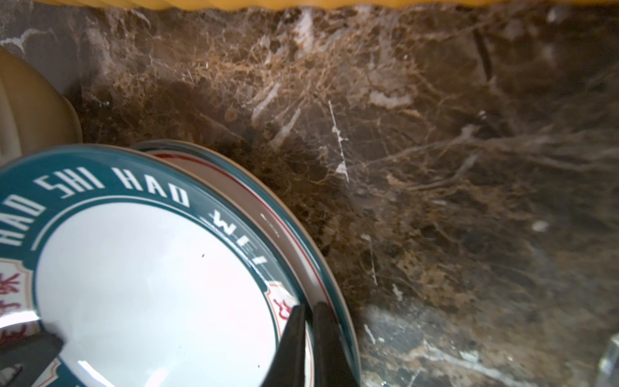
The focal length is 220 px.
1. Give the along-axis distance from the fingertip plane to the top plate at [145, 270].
approximately 2.9 cm
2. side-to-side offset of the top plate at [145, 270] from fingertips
9.1 cm left
